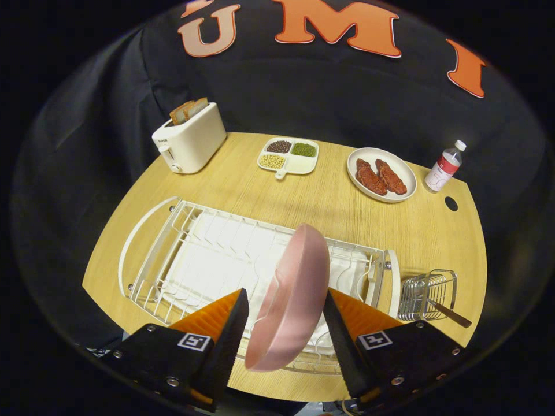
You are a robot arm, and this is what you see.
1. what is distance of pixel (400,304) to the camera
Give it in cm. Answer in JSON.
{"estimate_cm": 23.8}
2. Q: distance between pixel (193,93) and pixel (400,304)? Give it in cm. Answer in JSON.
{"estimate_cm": 104.7}
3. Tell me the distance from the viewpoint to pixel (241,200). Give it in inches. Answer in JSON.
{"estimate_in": 17.2}
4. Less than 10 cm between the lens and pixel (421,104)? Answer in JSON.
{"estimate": false}
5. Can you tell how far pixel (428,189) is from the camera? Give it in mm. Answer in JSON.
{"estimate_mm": 409}
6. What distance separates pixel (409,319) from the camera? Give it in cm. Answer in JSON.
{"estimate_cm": 19.6}
